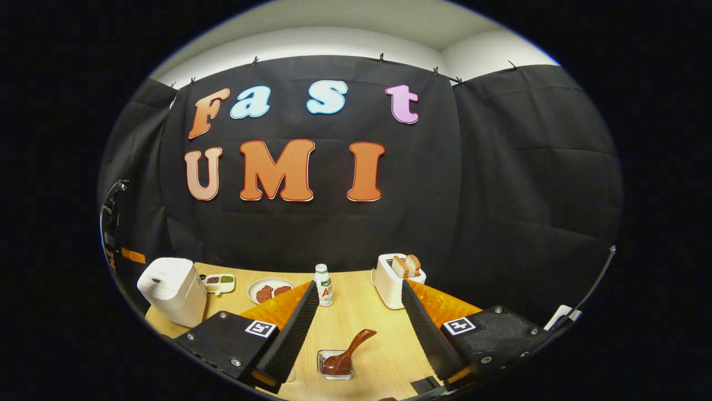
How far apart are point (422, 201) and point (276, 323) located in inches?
34.78

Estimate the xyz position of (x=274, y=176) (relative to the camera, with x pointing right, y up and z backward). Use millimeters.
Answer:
(-368, 141, -710)

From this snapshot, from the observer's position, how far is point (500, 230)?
600 mm

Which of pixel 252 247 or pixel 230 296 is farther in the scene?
pixel 252 247

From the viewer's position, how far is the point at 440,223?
0.90 meters

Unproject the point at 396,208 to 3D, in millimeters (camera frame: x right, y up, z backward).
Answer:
(187, -16, -847)

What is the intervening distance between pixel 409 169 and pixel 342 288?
2.231 ft

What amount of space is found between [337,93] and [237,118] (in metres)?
0.51

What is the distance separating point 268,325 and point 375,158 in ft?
2.59

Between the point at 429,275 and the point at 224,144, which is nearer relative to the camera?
the point at 224,144

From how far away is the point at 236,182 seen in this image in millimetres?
683

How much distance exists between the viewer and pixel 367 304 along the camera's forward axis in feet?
1.72

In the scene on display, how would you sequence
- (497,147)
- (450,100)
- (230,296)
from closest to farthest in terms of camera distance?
(230,296) → (497,147) → (450,100)

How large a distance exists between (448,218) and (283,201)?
2.847 feet

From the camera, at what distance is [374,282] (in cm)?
63.7

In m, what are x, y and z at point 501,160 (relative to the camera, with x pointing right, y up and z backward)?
(0.673, 0.236, -0.601)

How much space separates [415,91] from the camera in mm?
748

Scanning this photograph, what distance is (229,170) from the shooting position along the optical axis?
0.66 metres

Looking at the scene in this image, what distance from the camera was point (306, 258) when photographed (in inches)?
32.15

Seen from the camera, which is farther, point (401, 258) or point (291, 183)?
point (291, 183)

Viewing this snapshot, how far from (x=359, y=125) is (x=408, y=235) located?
666 mm

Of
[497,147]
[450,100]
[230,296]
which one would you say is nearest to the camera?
[230,296]

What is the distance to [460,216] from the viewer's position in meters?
0.84
